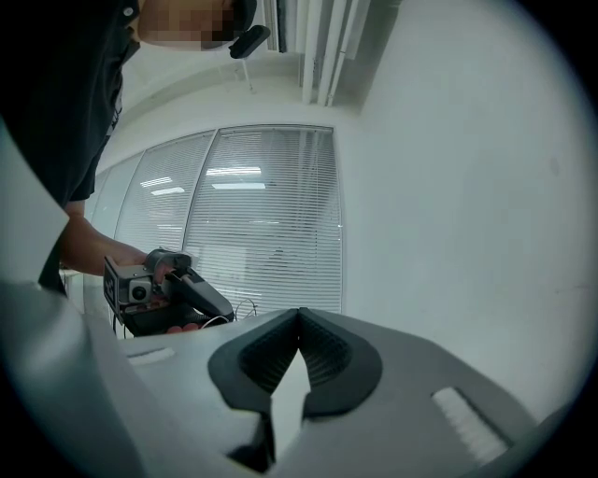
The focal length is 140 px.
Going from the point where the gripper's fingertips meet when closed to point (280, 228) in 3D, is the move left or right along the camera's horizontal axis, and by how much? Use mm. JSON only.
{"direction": "left", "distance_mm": 101}

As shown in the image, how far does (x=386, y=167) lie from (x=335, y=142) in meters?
0.48

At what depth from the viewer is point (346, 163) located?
35.46 inches

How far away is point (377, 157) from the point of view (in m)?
0.79

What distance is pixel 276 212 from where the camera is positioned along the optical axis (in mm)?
851

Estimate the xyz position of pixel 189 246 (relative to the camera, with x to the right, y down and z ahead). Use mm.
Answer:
(-708, 54, 776)

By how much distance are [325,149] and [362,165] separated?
1.036ft

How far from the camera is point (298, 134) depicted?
3.349 ft

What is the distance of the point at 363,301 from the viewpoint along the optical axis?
0.69 metres

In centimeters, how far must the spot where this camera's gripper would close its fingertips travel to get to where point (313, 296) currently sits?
70.0

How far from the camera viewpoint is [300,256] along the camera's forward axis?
79.6cm

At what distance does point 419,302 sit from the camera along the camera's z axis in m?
0.45

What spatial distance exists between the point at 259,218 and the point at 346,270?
594mm

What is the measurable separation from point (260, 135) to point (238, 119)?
0.33m

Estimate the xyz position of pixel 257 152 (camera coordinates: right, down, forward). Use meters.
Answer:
(-0.317, -0.651, 0.960)

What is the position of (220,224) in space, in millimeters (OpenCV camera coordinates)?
(-489, -83, 818)

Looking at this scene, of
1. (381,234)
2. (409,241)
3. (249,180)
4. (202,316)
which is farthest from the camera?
(249,180)

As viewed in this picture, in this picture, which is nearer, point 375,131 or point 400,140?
point 400,140

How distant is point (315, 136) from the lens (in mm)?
1021

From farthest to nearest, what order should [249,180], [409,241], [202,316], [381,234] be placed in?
[249,180] → [381,234] → [409,241] → [202,316]

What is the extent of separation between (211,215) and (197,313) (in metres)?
0.84

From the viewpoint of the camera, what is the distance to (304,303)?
734 mm

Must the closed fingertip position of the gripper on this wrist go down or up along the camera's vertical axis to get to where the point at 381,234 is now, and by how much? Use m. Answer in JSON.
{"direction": "up", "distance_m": 0.069}

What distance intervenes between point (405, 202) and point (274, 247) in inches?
28.61

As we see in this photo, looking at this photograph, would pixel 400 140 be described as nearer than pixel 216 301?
No

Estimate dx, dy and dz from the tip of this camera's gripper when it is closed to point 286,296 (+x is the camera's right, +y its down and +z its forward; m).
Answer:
(-0.062, 0.271, 0.635)

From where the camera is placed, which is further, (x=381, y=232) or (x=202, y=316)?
(x=381, y=232)
